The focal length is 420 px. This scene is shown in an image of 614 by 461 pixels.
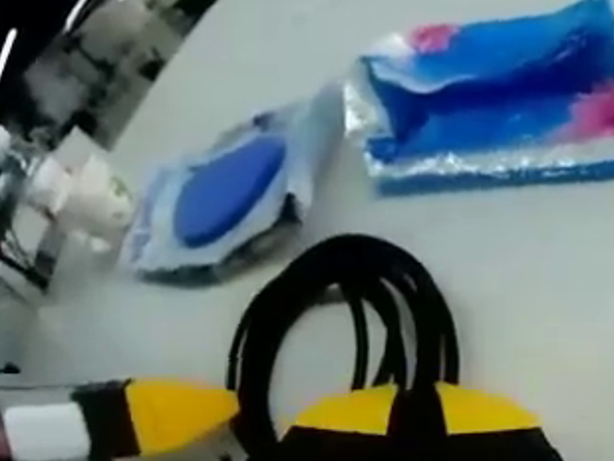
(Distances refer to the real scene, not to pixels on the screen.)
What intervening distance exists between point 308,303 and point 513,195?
0.099m

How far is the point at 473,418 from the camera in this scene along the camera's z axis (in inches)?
3.33

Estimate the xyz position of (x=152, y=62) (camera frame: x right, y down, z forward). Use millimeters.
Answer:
(-1692, -1654, 3935)

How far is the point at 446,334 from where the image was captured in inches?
5.12

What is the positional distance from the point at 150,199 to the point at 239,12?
0.467 m

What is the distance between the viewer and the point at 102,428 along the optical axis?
0.127m

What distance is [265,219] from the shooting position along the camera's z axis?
218 mm

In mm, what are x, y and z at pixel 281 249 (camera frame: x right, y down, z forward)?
(-14, 10, 221)

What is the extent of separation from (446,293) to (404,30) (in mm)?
200

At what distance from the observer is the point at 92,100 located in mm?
4155

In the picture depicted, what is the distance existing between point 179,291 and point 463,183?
19.5 centimetres

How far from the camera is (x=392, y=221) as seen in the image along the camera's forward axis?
180 millimetres

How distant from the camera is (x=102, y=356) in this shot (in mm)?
313

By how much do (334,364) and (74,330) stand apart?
0.352 metres

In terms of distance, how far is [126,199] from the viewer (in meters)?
0.352

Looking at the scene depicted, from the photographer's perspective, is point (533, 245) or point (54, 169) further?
point (54, 169)

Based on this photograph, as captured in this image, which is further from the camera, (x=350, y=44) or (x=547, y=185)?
(x=350, y=44)

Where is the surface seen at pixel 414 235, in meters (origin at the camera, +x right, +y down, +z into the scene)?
(0.043, 0.002, 0.168)

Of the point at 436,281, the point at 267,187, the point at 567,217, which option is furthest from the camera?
the point at 267,187

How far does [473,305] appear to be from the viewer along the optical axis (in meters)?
0.135

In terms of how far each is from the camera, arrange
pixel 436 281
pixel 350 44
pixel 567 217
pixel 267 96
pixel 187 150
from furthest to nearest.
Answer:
pixel 187 150 → pixel 267 96 → pixel 350 44 → pixel 436 281 → pixel 567 217

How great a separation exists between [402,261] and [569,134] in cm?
8.1
